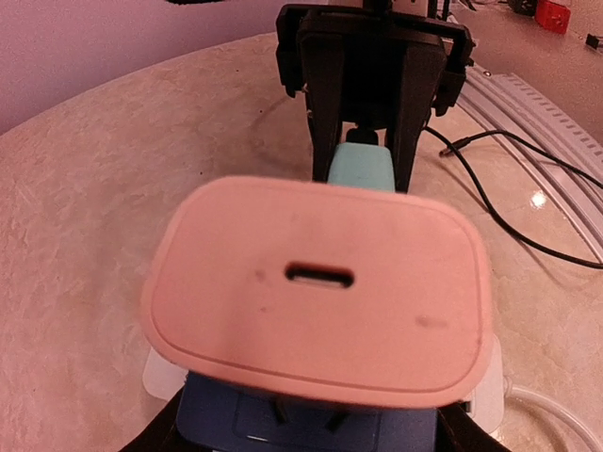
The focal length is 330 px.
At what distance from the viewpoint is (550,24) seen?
1.512 feet

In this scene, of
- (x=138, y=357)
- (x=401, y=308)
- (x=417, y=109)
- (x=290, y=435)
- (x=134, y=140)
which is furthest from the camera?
(x=134, y=140)

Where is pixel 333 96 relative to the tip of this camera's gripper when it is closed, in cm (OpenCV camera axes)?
(1.2, -10.6, 4.0)

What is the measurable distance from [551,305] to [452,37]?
0.163m

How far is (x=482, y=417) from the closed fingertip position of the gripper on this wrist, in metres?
0.076

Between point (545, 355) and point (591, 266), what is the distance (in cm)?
8.1

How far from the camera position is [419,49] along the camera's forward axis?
13.0cm

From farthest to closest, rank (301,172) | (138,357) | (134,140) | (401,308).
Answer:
(134,140)
(301,172)
(138,357)
(401,308)

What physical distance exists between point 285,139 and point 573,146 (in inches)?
10.92

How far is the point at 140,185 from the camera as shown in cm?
25.8

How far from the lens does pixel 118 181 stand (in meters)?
0.266

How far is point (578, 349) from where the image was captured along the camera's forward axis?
0.451ft

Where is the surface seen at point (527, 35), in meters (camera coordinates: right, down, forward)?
(0.404, -0.344, 0.433)

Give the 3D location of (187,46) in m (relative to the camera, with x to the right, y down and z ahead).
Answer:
(-0.202, -0.316, 0.502)

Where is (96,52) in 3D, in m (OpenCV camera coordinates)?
(-0.359, -0.304, 0.448)

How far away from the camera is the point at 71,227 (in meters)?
0.237

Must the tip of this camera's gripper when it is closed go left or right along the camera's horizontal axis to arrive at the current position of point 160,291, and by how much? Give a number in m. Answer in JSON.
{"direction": "left", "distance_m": 0.018}

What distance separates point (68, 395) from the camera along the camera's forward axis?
149 millimetres

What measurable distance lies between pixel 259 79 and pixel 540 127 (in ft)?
1.006

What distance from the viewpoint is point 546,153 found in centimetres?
23.5

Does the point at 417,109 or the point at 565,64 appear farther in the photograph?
the point at 565,64

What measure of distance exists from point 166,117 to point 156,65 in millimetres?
190

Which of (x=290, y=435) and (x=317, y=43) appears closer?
(x=290, y=435)

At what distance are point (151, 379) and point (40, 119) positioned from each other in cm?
51.1

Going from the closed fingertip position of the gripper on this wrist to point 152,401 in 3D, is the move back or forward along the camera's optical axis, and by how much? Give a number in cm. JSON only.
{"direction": "forward", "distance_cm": 5.5}

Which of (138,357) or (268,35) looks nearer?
(138,357)

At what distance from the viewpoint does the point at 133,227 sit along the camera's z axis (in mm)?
229
